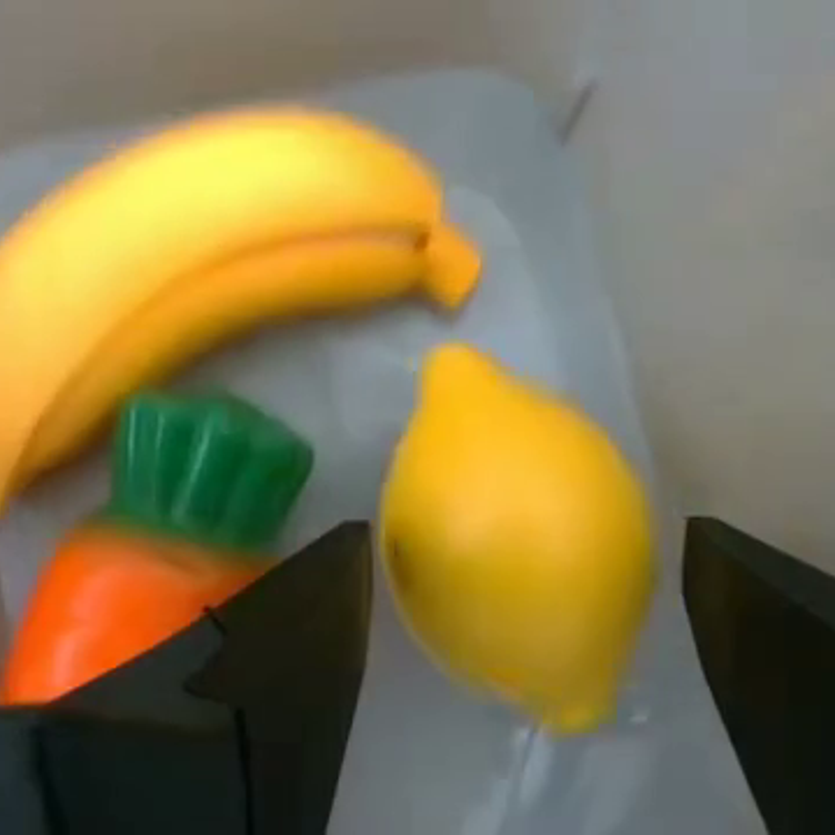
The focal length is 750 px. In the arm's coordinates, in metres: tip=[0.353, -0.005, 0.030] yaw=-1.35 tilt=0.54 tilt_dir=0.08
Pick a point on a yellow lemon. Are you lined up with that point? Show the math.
Yellow lemon: at (520, 534)
Going straight down, the gripper lands at: (527, 550)
Offset right in the picture ≈ -0.002 m
Offset up in the picture ≈ 0.003 m
Picture right, in the arm's axes = (cos(yaw), sin(yaw)) = (cos(-1.35), sin(-1.35)) = (0.219, -0.976)
Picture up, in the arm's axes = (-sin(yaw), cos(yaw)) = (0.976, 0.219)
Move = offset right · picture right + offset up · picture up = -0.002 · (0.219, -0.976) + 0.003 · (0.976, 0.219) = (0.002, 0.003) m
Goal = tip + move = (0.353, -0.005) + (0.002, 0.003) = (0.355, -0.002) m
Distance to move = √(0.002² + 0.003²) = 0.004 m
Lined up (within 0.02 m)? 0.004 < 0.02, so yes
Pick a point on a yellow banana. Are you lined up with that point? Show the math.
Yellow banana: at (151, 258)
Going straight down, the gripper lands at: (527, 550)
Offset right in the picture ≈ -0.057 m
Offset up in the picture ≈ 0.043 m
Picture right, in the arm's axes = (cos(yaw), sin(yaw)) = (cos(-1.35), sin(-1.35)) = (0.219, -0.976)
Picture up, in the arm's axes = (-sin(yaw), cos(yaw)) = (0.976, 0.219)
Move = offset right · picture right + offset up · picture up = -0.057 · (0.219, -0.976) + 0.043 · (0.976, 0.219) = (0.029, 0.065) m
Goal = tip + move = (0.353, -0.005) + (0.029, 0.065) = (0.382, 0.060) m
Distance to move = √(0.029² + 0.065²) = 0.071 m
Lined up (within 0.02 m)? 0.071 ≥ 0.02, so no
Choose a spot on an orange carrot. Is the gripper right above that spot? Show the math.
Orange carrot: at (105, 606)
Going straight down, the gripper lands at: (527, 550)
Offset right in the picture ≈ -0.057 m
Offset up in the picture ≈ -0.008 m
Picture right, in the arm's axes = (cos(yaw), sin(yaw)) = (cos(-1.35), sin(-1.35)) = (0.219, -0.976)
Picture up, in the arm's axes = (-sin(yaw), cos(yaw)) = (0.976, 0.219)
Move = offset right · picture right + offset up · picture up = -0.057 · (0.219, -0.976) + (-0.008) · (0.976, 0.219) = (-0.020, 0.054) m
Goal = tip + move = (0.353, -0.005) + (-0.020, 0.054) = (0.333, 0.049) m
Distance to move = √((-0.020)² + 0.054²) = 0.058 m
Lined up (within 0.02 m)? 0.058 ≥ 0.02, so no
